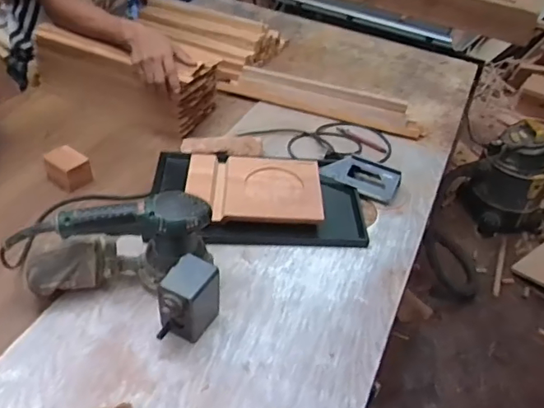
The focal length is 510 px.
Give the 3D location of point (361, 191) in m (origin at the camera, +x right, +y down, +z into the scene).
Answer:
(0.183, -0.025, 1.029)

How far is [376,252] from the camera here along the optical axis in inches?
36.47

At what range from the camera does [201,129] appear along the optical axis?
120.5 centimetres

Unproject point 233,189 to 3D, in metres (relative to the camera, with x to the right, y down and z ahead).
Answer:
(-0.072, -0.027, 0.967)

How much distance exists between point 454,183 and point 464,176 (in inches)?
2.10

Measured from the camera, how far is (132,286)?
2.733 ft

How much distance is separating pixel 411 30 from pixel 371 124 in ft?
2.69

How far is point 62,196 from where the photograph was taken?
100.8cm

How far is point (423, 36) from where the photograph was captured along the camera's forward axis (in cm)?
184.0

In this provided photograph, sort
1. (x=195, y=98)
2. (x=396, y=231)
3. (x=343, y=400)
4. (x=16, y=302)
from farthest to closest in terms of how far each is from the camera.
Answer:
(x=195, y=98) → (x=396, y=231) → (x=16, y=302) → (x=343, y=400)

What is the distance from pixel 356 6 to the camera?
1.89 metres

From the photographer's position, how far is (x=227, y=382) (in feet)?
2.35

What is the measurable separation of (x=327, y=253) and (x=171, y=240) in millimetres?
283

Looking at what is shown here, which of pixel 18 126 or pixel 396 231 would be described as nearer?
pixel 396 231

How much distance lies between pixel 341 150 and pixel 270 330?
1.739ft

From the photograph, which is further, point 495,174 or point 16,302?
point 495,174

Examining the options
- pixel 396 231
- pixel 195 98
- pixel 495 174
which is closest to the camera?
pixel 396 231

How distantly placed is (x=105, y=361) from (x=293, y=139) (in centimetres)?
64.1

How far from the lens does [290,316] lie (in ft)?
2.63

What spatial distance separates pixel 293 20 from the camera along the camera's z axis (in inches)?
68.46

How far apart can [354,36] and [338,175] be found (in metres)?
1.02

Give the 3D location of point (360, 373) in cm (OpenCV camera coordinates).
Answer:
(12.7, 24.4, 73.2)

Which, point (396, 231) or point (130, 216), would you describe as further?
point (396, 231)
